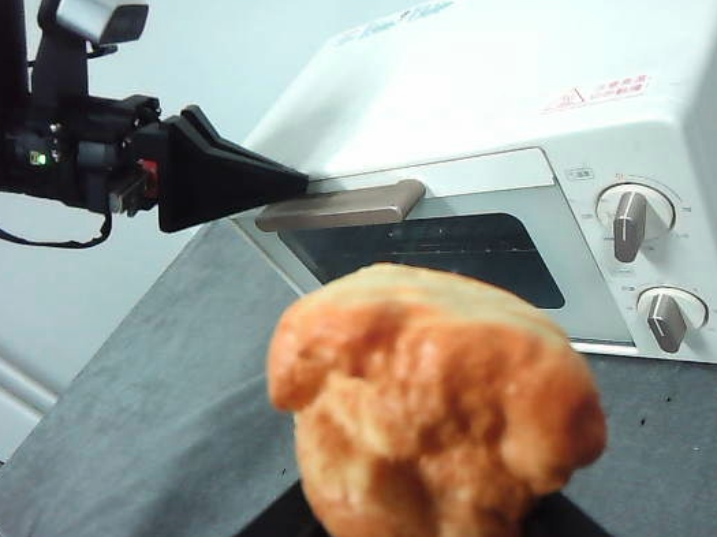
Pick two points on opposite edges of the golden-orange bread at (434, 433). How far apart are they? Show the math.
Physical span ~ 4.2 cm
Opposite edges: (273, 337), (536, 495)
Span in pixels = sqrt((536 - 273)**2 + (495 - 337)**2) = 307 px
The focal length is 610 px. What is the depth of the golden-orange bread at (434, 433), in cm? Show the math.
Depth = focal length * physical span / span in pixels = 610 * 4.2 / 307 = 8.3 cm
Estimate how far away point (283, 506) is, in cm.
9.4
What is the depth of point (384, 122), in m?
0.390
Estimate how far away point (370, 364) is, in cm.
8.2
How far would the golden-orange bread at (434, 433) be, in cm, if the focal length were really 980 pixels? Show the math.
Depth = focal length * physical span / span in pixels = 980 * 4.2 / 307 = 13.4 cm
